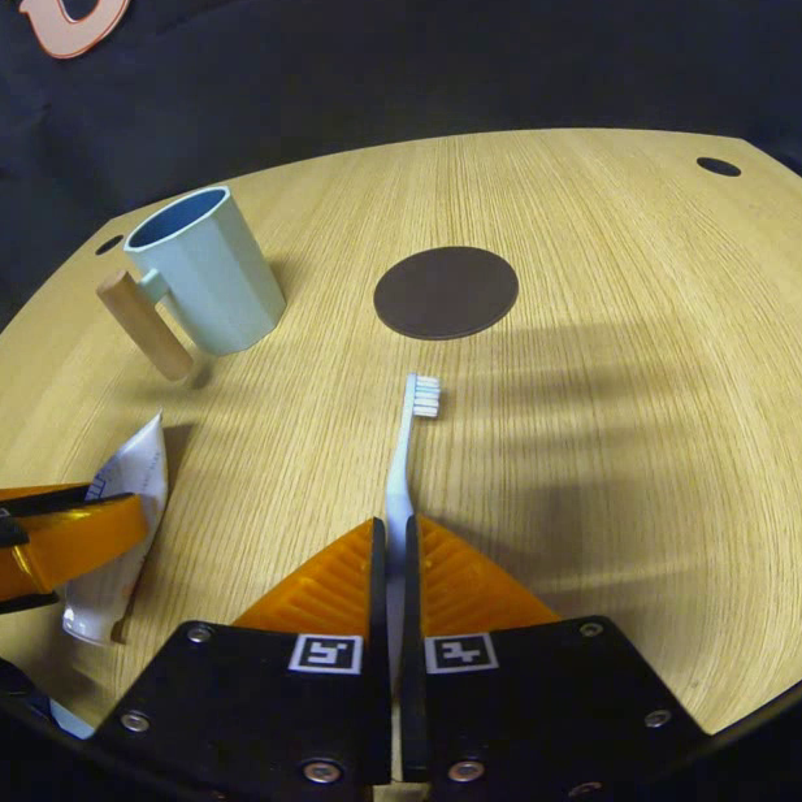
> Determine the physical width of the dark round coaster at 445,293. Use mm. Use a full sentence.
The breadth of the dark round coaster at 445,293 is about 87 mm.
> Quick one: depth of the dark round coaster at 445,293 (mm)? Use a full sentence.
The dark round coaster at 445,293 lies at roughly 247 mm from the camera.
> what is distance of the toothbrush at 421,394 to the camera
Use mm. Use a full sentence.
The distance from the camera to the toothbrush at 421,394 comes out to 190 mm.
